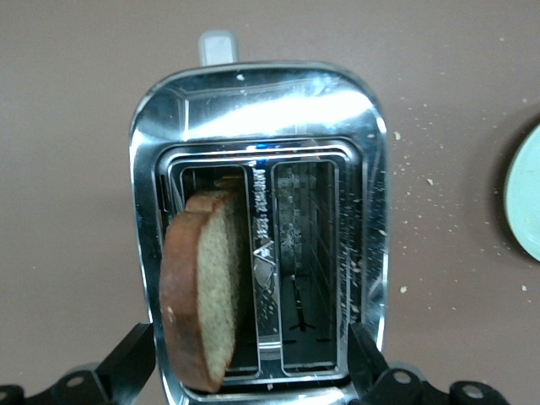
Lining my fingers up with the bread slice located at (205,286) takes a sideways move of 2.3 centimeters to the left.
